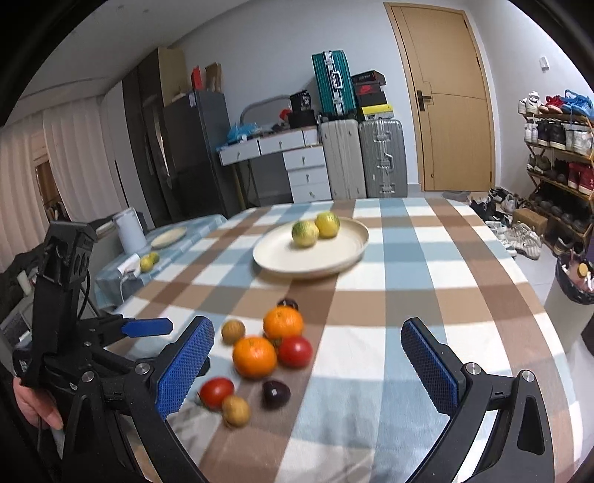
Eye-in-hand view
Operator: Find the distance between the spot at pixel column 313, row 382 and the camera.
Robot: Around 0.182 metres.
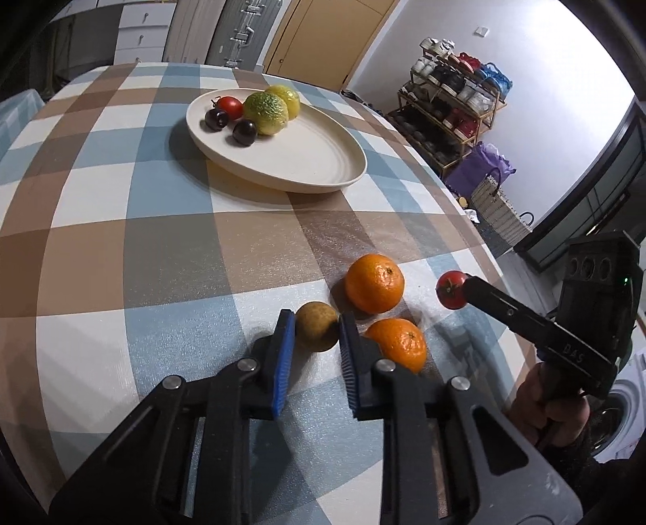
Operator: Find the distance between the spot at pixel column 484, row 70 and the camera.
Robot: Around 0.940 metres.
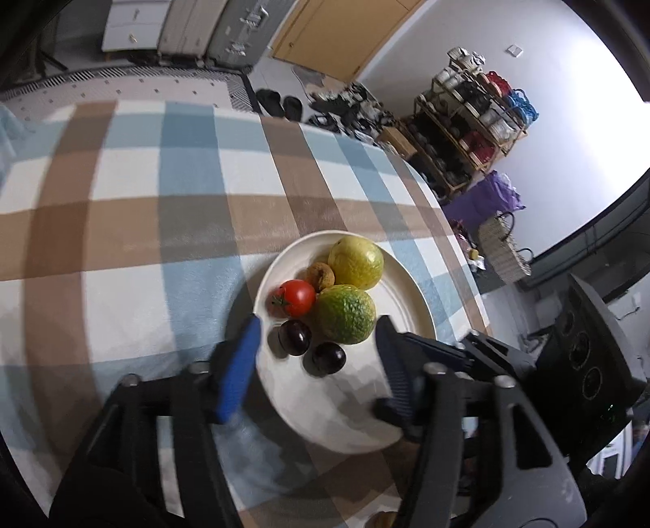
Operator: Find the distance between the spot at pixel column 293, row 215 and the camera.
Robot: Around 0.250 metres.
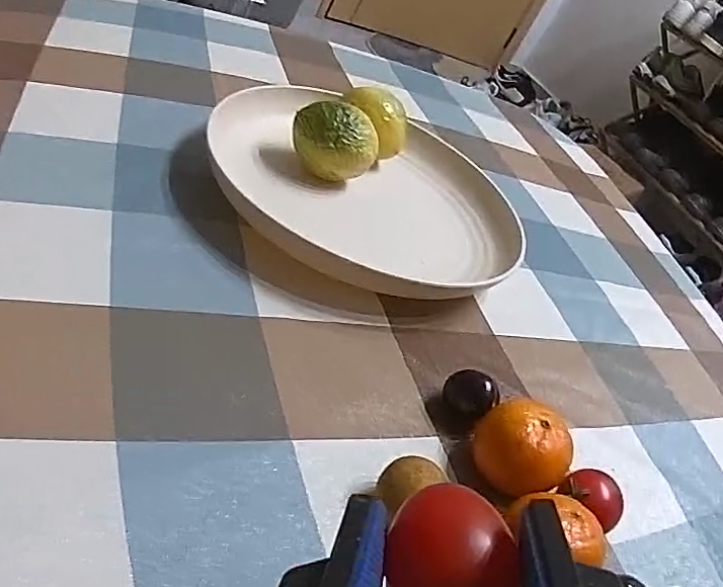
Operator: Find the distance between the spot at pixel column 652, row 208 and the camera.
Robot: Around 1.723 metres.
